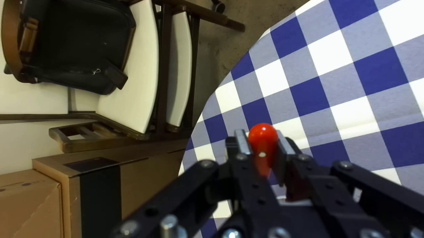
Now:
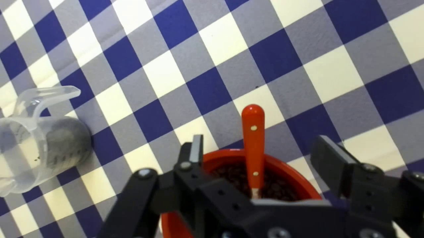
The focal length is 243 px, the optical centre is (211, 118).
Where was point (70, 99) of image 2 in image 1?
hidden
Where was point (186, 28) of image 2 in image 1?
out of view
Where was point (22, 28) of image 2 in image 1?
[275, 88]
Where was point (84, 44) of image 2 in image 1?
[354, 119]
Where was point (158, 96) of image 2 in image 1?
out of view
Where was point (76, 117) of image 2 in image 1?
hidden
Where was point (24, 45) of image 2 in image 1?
[273, 103]
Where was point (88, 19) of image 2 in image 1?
[367, 93]
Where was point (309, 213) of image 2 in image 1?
on the gripper
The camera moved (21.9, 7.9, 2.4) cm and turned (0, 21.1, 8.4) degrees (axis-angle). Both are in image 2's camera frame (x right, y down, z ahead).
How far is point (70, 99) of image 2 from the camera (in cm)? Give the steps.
Same point in image 1: hidden, so can't triangulate
Depth ≈ 33.3 cm
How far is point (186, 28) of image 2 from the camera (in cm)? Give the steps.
Same point in image 1: out of view, so can't triangulate
Depth ≈ 27.5 cm
